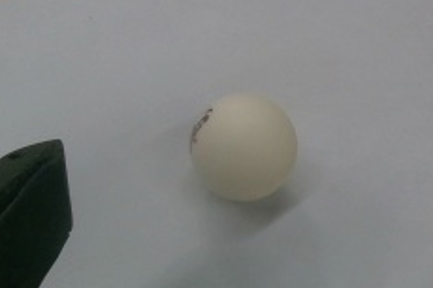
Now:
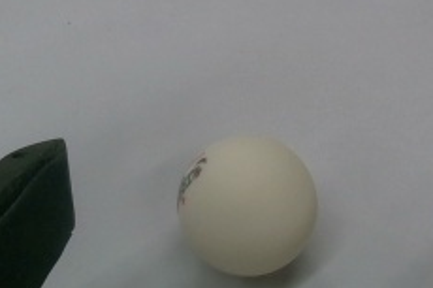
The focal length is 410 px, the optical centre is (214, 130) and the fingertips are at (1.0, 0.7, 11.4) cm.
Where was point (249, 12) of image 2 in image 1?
[244, 10]
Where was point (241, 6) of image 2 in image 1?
[237, 5]
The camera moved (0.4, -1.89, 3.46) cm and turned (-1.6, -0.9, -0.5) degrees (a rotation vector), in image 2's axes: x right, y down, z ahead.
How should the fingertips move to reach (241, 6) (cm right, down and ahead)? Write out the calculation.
Same point in image 1: (237, 5)
Lens distortion: small
With the camera's turn undone = (237, 5) rotated by (1.6, 0.9, 0.5) degrees = (245, -8)
Disparity in y = -8 - 6 = -14 px
Pixels from centre = -8 - 130 = -138 px
Depth = (focal length × move down - pixels from centre × move ahead) / disparity = (410 × (-1.89) - (-138) × 3.46) / (-14) = (-774.9 - (-477.48)) / (-14) = -297.42 / (-14) = 21.2 cm
Right of the camera = (x - centre x) × depth / focal length = (241 - 214) × 21.2 / 410 = 1.4 cm
Down from the camera = (y - centre y) × depth / focal length = (6 - 130) × 21.2 / 410 = -6.4 cm
From the fingertips = (right, down, depth) - fingertips = (1.4, -6.4, 21.2) - (1.0, 0.7, 11.4) = (0.4, -7.1, 9.8) cm
Between the fingers? no
